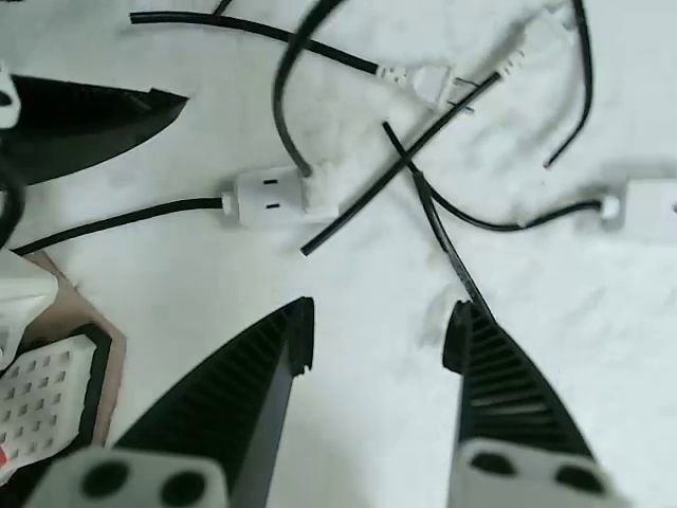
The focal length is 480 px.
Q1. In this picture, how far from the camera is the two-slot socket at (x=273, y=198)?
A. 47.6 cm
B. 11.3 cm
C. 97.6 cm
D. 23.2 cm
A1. D. 23.2 cm

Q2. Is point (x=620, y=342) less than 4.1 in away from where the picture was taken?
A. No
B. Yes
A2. A. No

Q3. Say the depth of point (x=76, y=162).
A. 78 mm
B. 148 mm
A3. B. 148 mm

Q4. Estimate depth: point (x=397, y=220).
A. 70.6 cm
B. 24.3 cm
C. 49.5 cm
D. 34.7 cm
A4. B. 24.3 cm

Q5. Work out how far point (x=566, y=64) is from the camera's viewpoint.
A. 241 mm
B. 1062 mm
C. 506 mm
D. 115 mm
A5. A. 241 mm

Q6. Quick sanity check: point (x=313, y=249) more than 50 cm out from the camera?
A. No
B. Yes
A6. A. No

